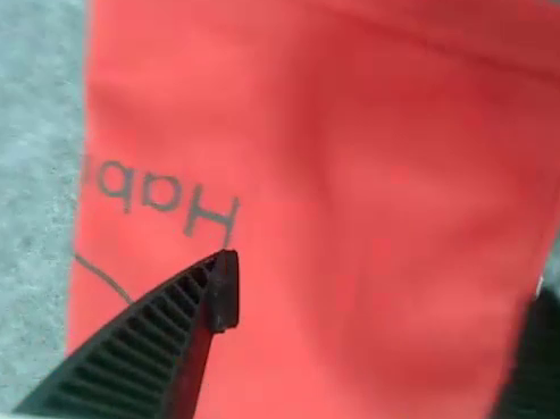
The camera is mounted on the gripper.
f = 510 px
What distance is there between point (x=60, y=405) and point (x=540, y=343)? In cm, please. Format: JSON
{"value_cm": 8.4}
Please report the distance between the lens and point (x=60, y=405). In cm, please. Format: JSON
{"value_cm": 8.2}
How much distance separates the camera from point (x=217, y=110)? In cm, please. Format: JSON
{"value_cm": 15.3}
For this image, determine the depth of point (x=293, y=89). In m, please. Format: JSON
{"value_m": 0.145}
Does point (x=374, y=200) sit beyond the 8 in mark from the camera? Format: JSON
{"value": false}
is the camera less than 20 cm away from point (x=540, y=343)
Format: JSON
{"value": true}
